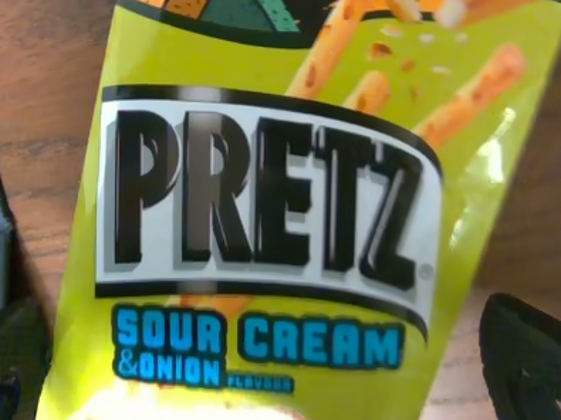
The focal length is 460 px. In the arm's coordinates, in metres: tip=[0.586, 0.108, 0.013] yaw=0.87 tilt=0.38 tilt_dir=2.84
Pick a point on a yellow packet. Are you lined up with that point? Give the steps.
Yellow packet: at (335, 37)
Going straight down, the gripper lands at: (256, 333)
Error right in the picture ≈ 0.014 m
Error up in the picture ≈ 0.058 m
Picture right, in the arm's axes = (cos(yaw), sin(yaw)) = (cos(0.87), sin(0.87)) = (0.645, 0.764)
Picture up, in the arm's axes = (-sin(yaw), cos(yaw)) = (-0.764, 0.645)
Move = error right × picture right + error up × picture up = 0.014 × (0.645, 0.764) + 0.058 × (-0.764, 0.645) = (-0.035, 0.048) m
New position = tip + move = (0.586, 0.108) + (-0.035, 0.048) = (0.551, 0.156) m
Distance to move = √((-0.035)² + 0.048²) = 0.059 m
Lined up (within 0.02 m)? 0.059 ≥ 0.02, so no
